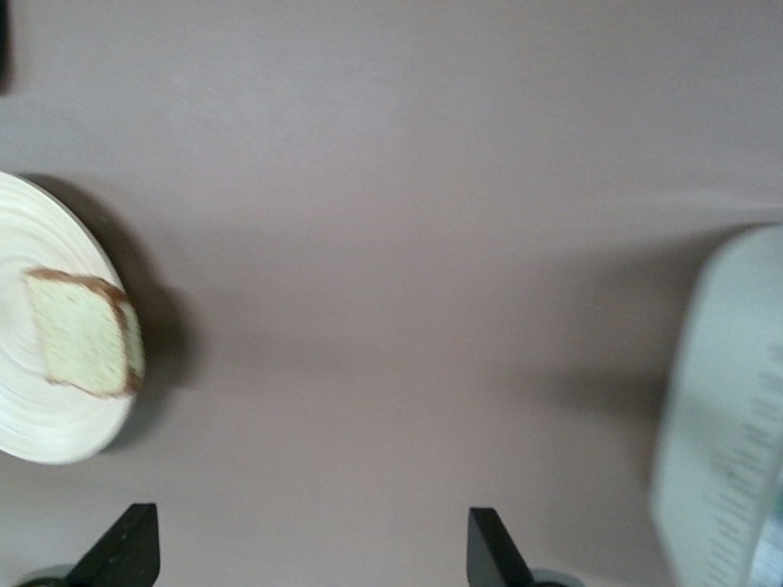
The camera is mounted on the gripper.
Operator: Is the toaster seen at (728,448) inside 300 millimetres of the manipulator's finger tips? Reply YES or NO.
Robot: YES
